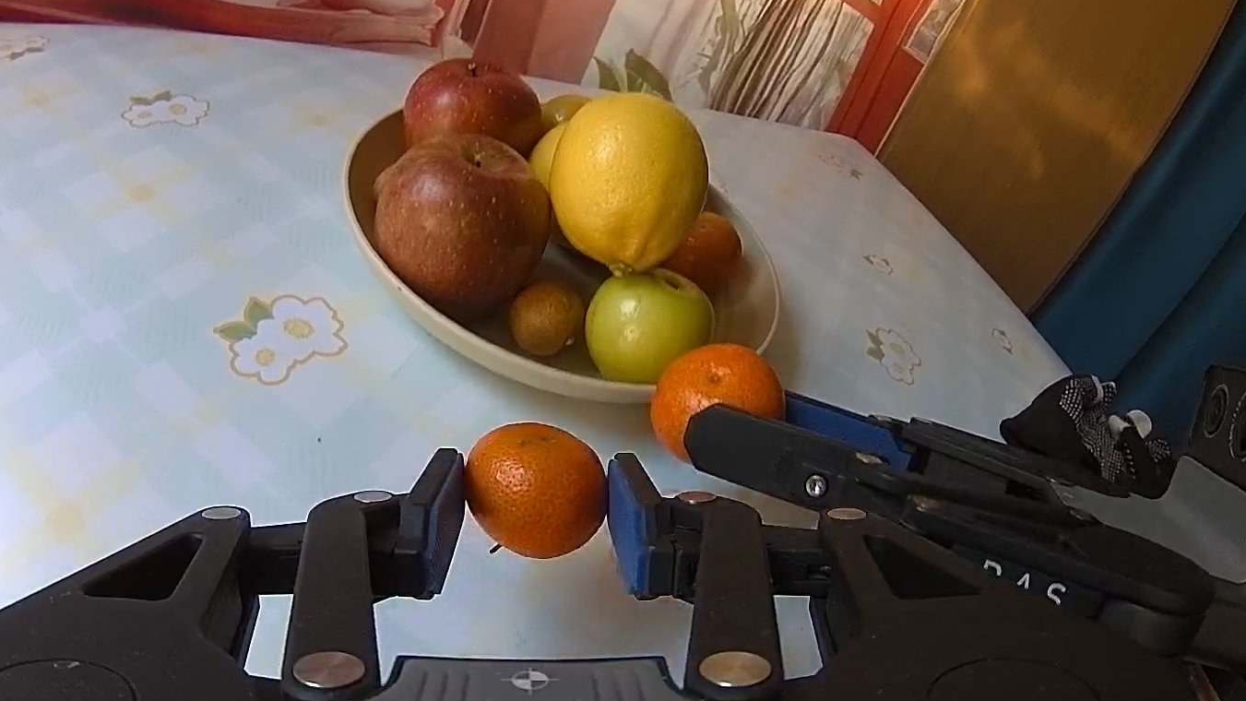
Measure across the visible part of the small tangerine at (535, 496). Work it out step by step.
Real span ~ 2.9 cm
Edges: (535, 422), (535, 559)
Span in the image = 559 - 422 = 137 px
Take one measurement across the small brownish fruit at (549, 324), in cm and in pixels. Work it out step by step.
Real span ~ 2.6 cm
Edges: (526, 287), (564, 348)
Span in the image = sqrt((564 - 526)**2 + (348 - 287)**2) = 72 px
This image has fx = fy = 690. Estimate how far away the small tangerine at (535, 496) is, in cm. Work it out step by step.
Depth = focal length * real span / span in the image = 690 * 2.9 / 137 = 14.6 cm
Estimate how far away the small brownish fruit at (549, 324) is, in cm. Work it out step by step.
Depth = focal length * real span / span in the image = 690 * 2.6 / 72 = 24.9 cm
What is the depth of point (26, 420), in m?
0.17
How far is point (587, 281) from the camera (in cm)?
29.8
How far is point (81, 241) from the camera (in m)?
0.23
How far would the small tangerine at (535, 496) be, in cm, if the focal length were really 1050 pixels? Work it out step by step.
Depth = focal length * real span / span in the image = 1050 * 2.9 / 137 = 22.2 cm
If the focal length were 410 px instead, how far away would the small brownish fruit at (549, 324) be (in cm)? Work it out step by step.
Depth = focal length * real span / span in the image = 410 * 2.6 / 72 = 14.8 cm
